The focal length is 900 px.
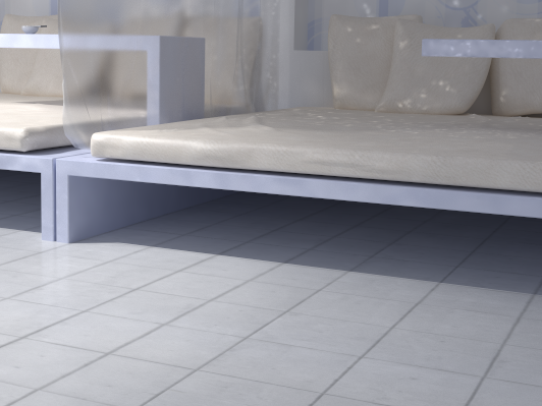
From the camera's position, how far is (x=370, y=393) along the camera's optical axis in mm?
1871

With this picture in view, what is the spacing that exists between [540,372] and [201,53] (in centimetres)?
249

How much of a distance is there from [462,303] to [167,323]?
32.8 inches

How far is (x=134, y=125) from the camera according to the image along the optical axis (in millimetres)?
3683

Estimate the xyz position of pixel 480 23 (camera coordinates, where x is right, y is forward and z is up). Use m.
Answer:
(1.09, 4.69, 0.93)

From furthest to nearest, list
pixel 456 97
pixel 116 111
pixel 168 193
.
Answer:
pixel 456 97 → pixel 168 193 → pixel 116 111

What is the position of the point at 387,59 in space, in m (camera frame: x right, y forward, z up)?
(0.60, 4.62, 0.74)

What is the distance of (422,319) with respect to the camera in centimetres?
240

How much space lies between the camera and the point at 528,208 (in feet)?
8.34

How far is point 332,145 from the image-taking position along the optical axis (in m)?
2.87

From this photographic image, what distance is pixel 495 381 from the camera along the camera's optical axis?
1958mm

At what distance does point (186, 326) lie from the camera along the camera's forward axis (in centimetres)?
229

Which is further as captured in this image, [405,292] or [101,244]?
[101,244]

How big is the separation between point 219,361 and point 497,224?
6.67 feet

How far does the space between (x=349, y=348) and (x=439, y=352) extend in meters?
0.21

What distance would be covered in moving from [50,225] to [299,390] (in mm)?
1621

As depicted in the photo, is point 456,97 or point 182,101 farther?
point 456,97

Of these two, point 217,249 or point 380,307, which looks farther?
point 217,249

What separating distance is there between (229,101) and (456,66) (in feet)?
3.68

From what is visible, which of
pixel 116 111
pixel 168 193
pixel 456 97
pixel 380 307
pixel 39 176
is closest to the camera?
pixel 380 307

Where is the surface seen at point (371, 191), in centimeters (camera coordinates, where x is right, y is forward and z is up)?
(30, 272, 3)

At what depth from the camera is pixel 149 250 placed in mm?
3120

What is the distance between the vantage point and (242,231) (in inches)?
137
